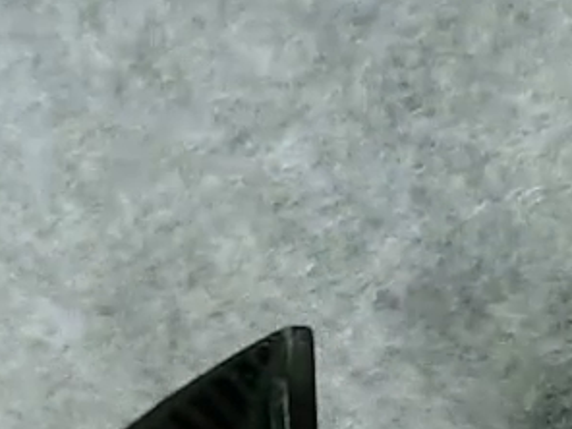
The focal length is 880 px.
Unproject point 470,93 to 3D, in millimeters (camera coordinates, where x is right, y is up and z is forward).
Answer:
(31, 20, 145)

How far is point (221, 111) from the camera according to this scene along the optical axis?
0.488ft

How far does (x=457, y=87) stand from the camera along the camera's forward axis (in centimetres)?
14.5

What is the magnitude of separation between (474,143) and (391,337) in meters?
0.039

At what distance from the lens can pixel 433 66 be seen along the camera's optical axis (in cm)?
14.4

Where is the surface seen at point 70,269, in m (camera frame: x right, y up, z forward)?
(-0.038, -0.010, 0.160)

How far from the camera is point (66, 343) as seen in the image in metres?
0.164

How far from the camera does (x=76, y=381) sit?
0.545 feet

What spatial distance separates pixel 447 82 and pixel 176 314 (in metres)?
0.063

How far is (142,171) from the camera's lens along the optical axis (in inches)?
6.03

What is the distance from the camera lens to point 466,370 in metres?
0.160

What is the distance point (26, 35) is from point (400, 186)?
67 millimetres

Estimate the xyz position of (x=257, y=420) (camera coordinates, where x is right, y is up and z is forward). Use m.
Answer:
(-0.004, -0.026, 0.113)

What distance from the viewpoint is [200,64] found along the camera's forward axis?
0.147 m

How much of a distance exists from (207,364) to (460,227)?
0.174 ft

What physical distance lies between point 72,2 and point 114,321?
0.056 meters

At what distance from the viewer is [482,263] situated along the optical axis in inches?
6.06

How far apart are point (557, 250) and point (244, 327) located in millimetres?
58
